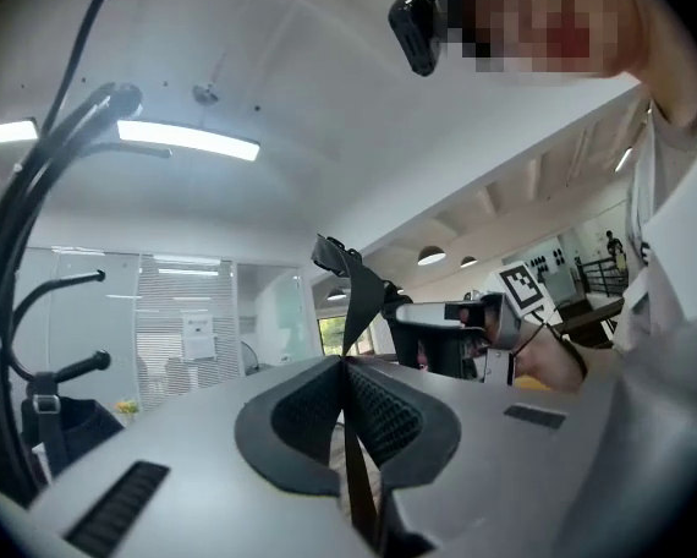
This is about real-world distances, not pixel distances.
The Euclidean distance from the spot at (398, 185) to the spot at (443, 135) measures 70 cm.
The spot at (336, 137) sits 211 cm from the camera.
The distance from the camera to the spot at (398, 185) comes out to 181 cm.
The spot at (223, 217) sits 218 cm from the camera.
